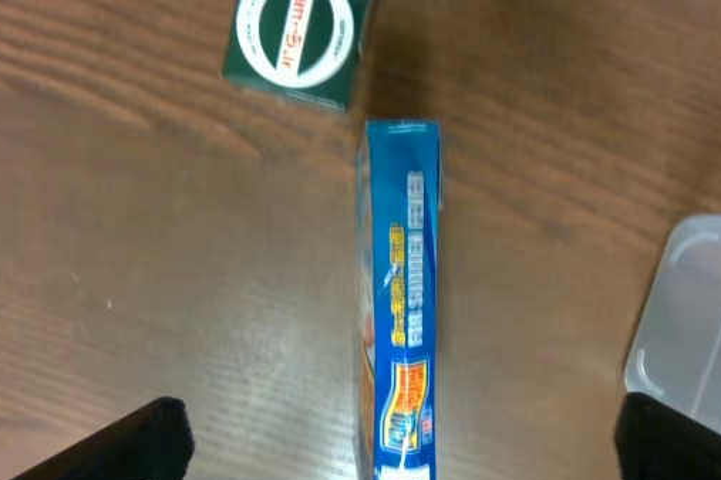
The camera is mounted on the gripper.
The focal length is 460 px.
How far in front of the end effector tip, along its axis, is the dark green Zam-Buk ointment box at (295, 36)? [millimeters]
Something like 174 mm.
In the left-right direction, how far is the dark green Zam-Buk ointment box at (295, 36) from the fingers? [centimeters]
Approximately 4.6 cm to the left.
